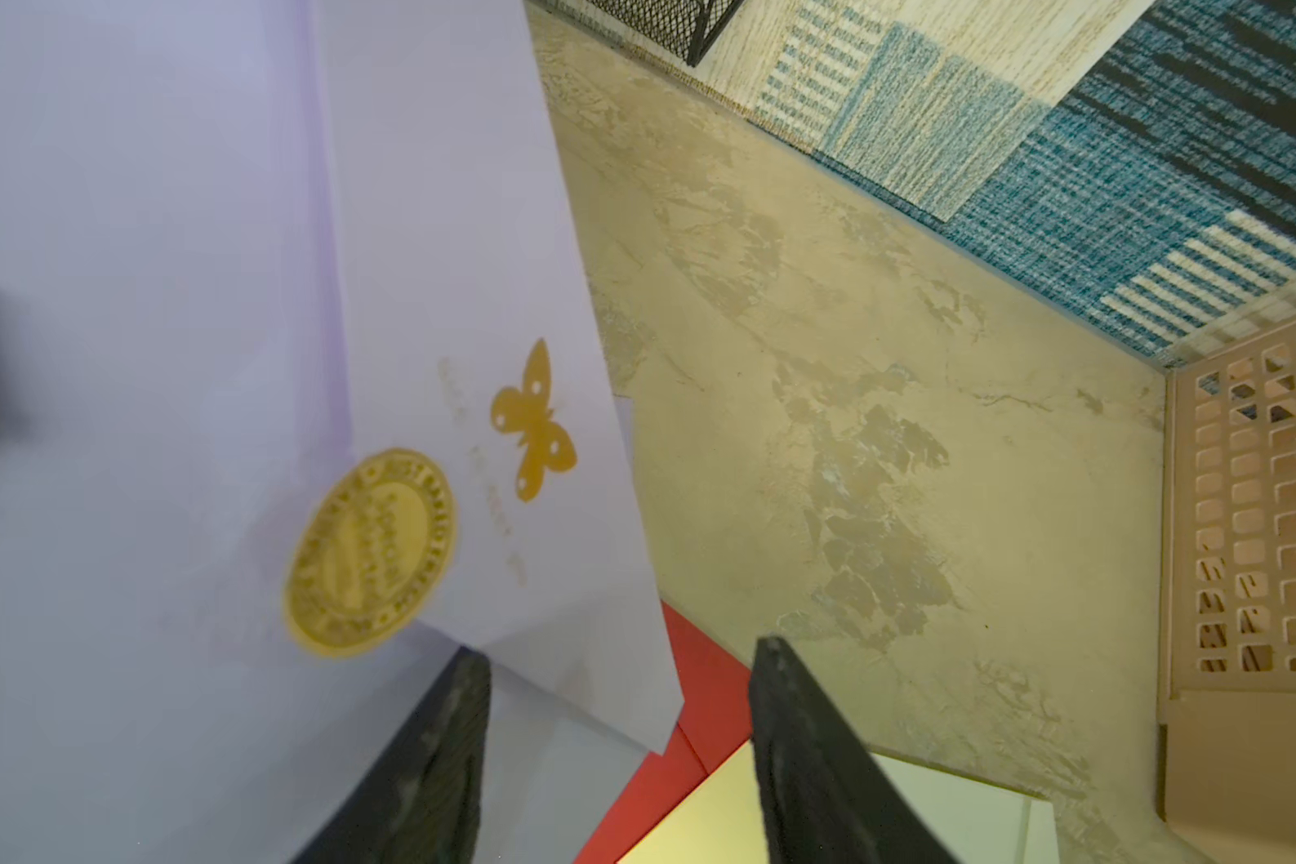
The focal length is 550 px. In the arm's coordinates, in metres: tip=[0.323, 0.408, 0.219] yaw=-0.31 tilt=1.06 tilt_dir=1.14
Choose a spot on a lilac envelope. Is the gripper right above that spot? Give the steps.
Lilac envelope: at (103, 182)
Where the gripper would land: (537, 730)
Offset right in the image ≈ -0.068 m
Offset up in the image ≈ 0.036 m
Image right, in the arm's axes = (cos(yaw), sin(yaw)) = (cos(-0.31), sin(-0.31)) = (0.952, -0.305)
Image up, in the arm's axes = (-sin(yaw), cos(yaw)) = (0.305, 0.952)
Move = offset right × image right + offset up × image up = -0.068 × (0.952, -0.305) + 0.036 × (0.305, 0.952) = (-0.054, 0.055) m
Target = tip + move = (0.323, 0.408) + (-0.054, 0.055) = (0.269, 0.463) m
Length of the move = √((-0.054)² + 0.055²) = 0.077 m
Lined up (within 0.02 m)? 0.077 ≥ 0.02, so no
